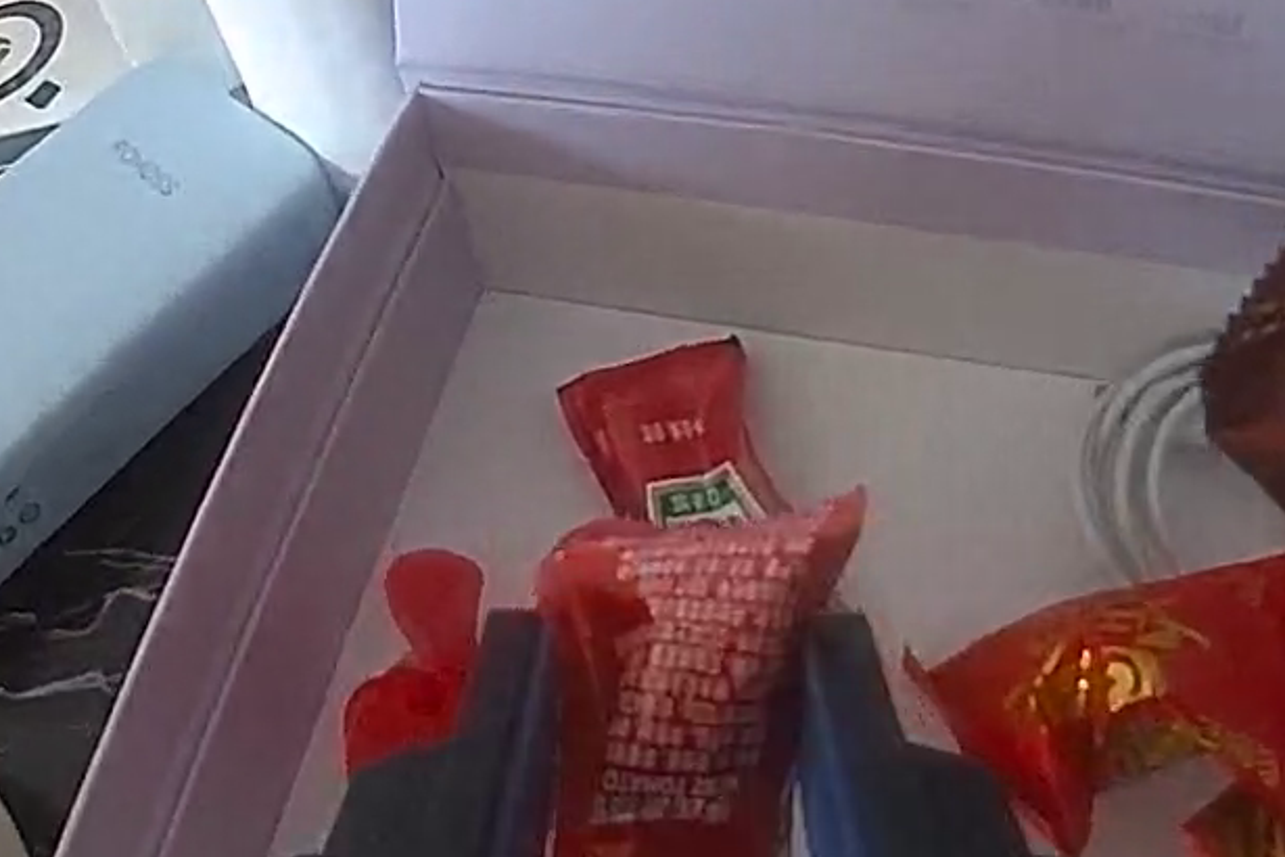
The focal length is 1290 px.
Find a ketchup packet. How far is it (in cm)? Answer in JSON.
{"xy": [657, 423], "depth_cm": 22.6}
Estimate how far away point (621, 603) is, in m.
0.118
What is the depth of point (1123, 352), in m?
0.227
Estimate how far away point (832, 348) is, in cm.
24.4
